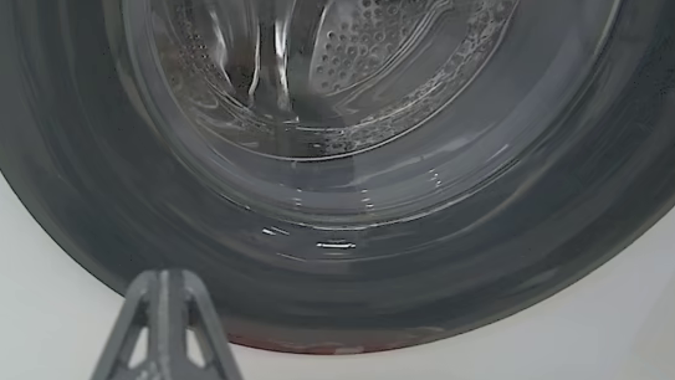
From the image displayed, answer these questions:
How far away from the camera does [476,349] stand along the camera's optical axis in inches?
22.60

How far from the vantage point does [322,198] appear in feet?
1.513

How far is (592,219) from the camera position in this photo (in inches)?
19.40

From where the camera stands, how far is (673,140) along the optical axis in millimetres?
476

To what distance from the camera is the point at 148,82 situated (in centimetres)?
39.1

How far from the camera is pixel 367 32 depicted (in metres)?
0.450

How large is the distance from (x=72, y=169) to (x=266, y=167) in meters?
0.140

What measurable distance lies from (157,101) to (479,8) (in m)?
0.220

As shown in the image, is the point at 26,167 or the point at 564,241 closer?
the point at 26,167

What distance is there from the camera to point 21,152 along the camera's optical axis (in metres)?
0.351

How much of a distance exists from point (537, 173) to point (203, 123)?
0.238 metres

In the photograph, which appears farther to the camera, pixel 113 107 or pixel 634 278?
pixel 634 278

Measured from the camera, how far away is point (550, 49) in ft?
1.536

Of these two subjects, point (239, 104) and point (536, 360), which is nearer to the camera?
point (239, 104)

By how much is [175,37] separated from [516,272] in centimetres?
30.1

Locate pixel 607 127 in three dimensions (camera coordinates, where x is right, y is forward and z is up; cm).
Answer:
(17.3, 47.4, 3.9)

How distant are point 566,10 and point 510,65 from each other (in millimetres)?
45

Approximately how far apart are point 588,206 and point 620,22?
122mm

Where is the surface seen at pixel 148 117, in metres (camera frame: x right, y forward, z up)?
(-0.122, 0.395, 0.050)

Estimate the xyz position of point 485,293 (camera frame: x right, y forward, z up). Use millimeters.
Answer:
(108, 499, -80)

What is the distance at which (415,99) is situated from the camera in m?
0.482
